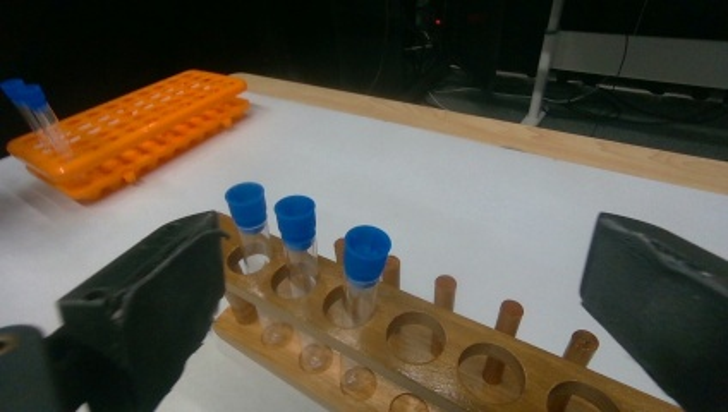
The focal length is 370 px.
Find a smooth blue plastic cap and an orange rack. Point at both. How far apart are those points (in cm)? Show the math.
Smooth blue plastic cap: at (246, 193), depth ≈ 16.2 cm
Orange rack: at (127, 134), depth ≈ 39.0 cm
Offset across the image ≈ 20.9 cm
Depth offset = 39.0 - 16.2 = 22.8 cm
Straight-line distance = sqrt(offset across the image^2 + depth offset^2) = sqrt(20.9^2 + 22.8^2) = 30.9 cm
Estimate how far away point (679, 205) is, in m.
0.309
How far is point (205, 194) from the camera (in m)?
0.379
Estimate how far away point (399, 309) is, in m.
0.154
